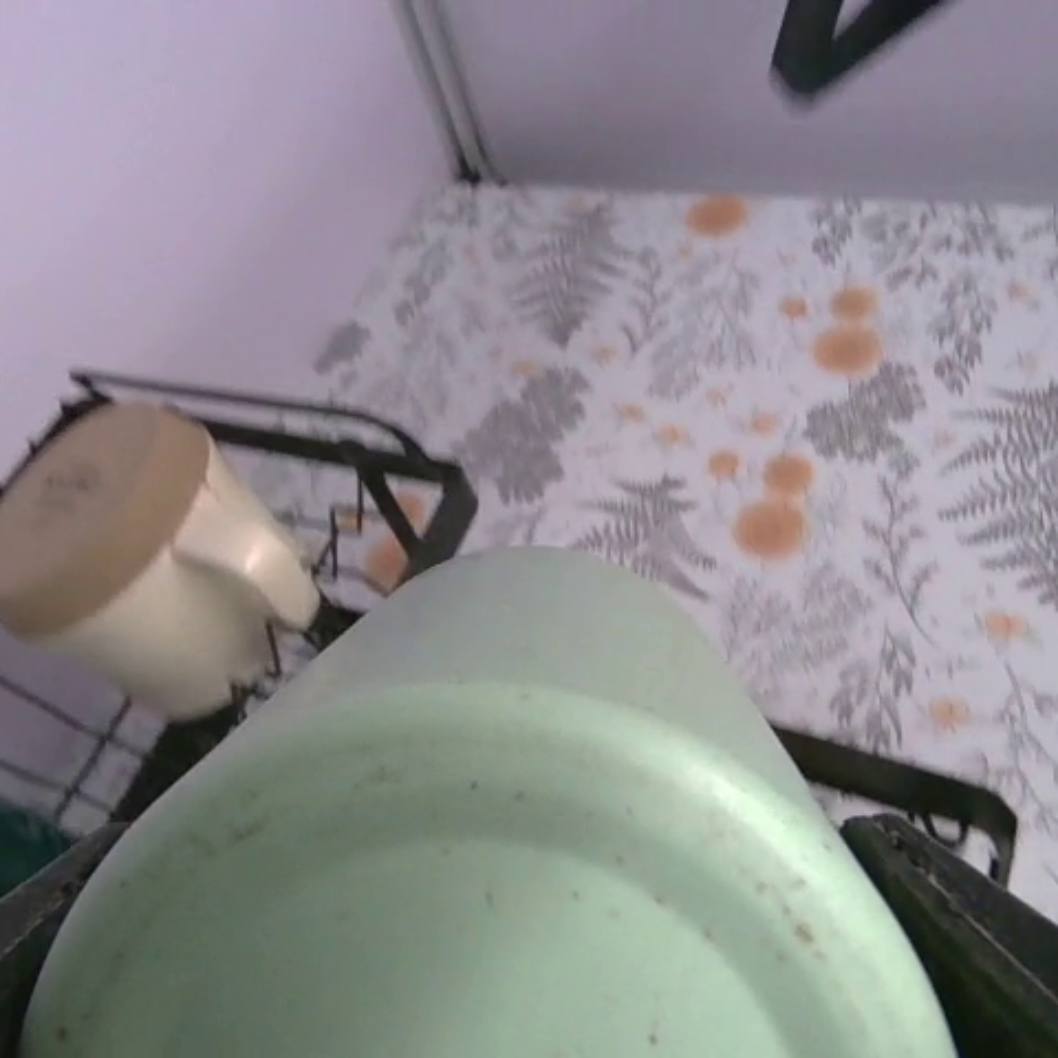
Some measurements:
With the cream-white cup as the reference, is the dish rack at (336, 452) to its left or right in the image?
Right

Is the width of the cream-white cup greater than 4 centimeters?
Yes

